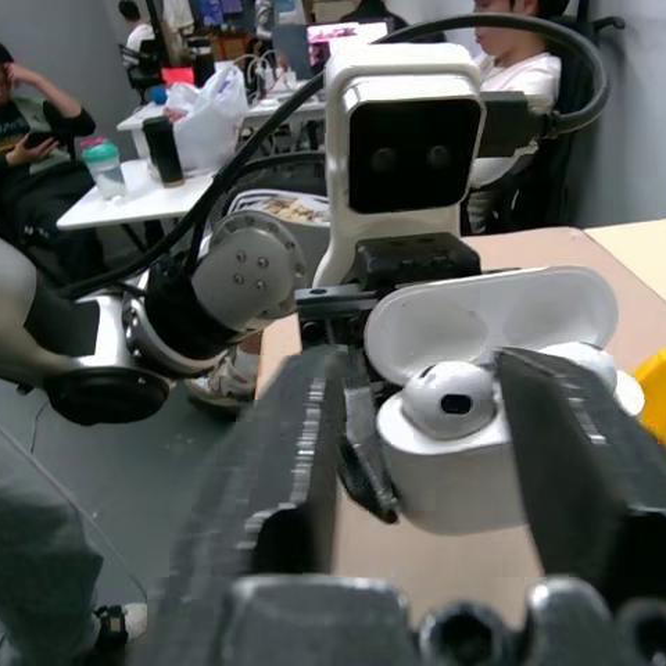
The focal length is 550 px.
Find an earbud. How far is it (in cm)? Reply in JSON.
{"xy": [448, 401], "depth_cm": 10.9}
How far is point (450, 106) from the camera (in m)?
0.158
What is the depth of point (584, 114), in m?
0.192
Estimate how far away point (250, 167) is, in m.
0.245
